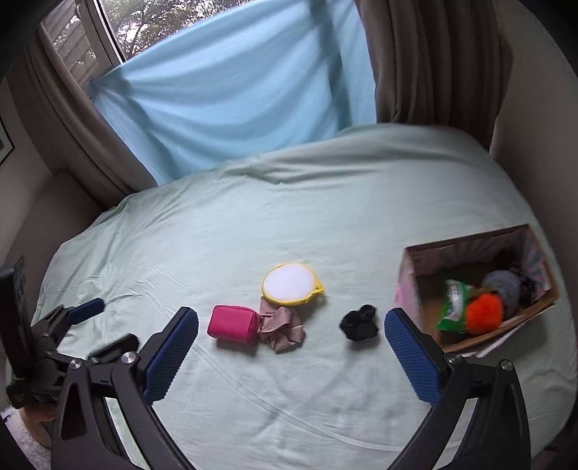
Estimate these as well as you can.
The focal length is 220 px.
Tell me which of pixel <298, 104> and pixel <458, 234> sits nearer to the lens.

pixel <458, 234>

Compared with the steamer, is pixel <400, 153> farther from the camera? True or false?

No steamer in this image

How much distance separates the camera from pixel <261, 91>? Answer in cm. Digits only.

75.3

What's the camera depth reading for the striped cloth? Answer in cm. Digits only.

No striped cloth in view

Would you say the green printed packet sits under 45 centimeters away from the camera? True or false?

True

